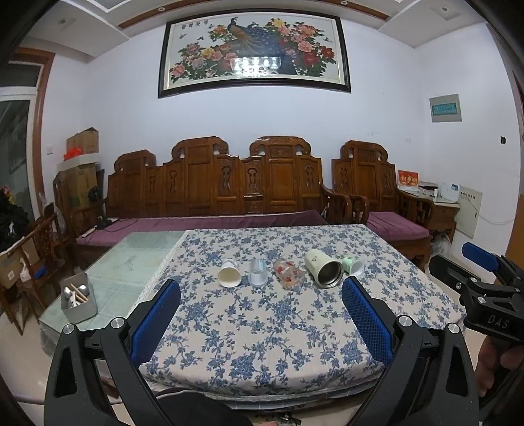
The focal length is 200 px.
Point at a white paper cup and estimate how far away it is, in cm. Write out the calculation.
Location: (229, 277)
Edges: (217, 277), (239, 269)
Apparent size = √((239 − 217)² + (277 − 269)²) = 23 px
Real size ≈ 7.0 cm
Distance from the camera = focal length × real size ÷ apparent size = 200 × 7.0 ÷ 23 = 60.9 cm
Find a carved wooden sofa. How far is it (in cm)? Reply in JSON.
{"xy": [216, 187], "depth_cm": 165.9}
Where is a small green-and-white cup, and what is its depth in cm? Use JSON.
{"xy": [354, 264], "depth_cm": 59.2}
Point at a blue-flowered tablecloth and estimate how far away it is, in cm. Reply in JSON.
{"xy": [262, 328], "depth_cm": 42.9}
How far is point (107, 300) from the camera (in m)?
0.473
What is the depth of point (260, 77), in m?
1.442
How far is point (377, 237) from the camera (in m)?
0.888
